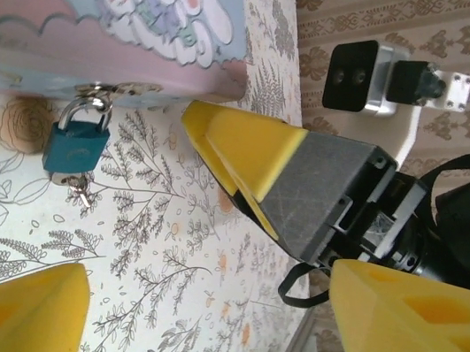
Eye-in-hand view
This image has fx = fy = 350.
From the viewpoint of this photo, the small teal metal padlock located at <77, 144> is 5.9 in away.
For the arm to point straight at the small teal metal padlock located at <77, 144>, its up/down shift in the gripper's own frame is 0.4 in up.
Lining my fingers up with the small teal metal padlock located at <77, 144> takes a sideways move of 2.2 in left.
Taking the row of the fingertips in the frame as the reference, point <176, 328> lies below it.
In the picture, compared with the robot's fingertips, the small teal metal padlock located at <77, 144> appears higher.
